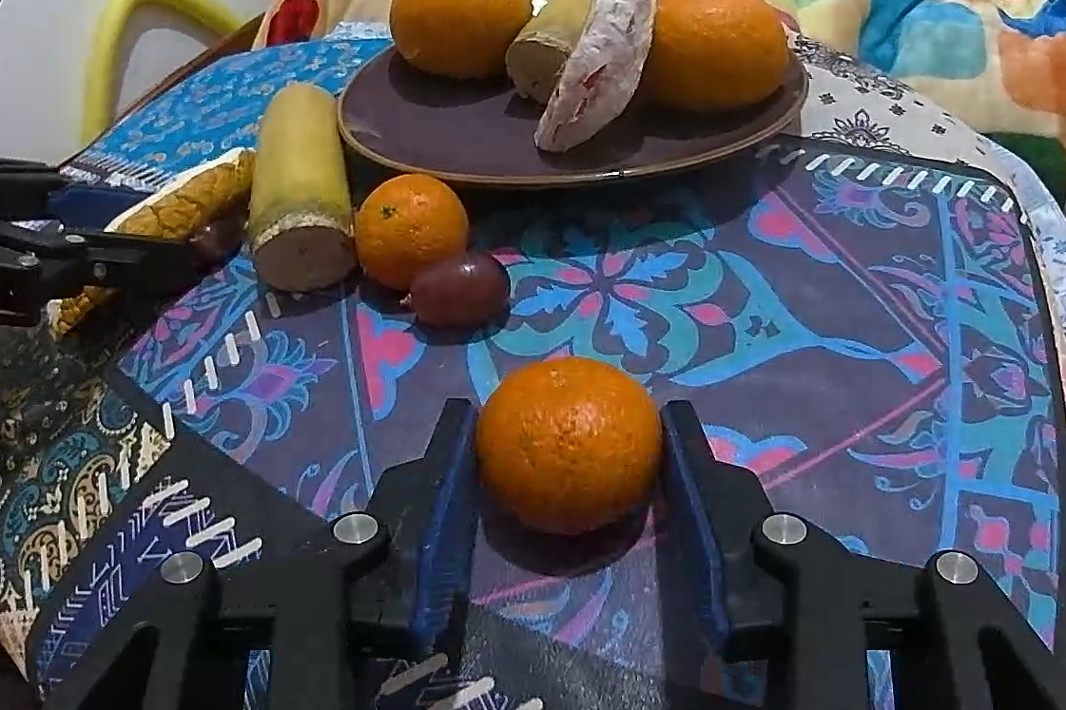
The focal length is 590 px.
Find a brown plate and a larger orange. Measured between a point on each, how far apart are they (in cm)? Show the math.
Brown plate: pixel (402, 116), depth ≈ 23.7 cm
Larger orange: pixel (567, 433), depth ≈ 9.9 cm
Difference across the image ≈ 11.7 cm
Depth difference = 23.7 - 9.9 = 13.8 cm
Distance = sqrt(difference across the image^2 + depth difference^2) = sqrt(11.7^2 + 13.8^2) = 18.1 cm
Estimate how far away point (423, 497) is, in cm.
8.5
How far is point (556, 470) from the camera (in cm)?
9.7
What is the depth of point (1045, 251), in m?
0.32
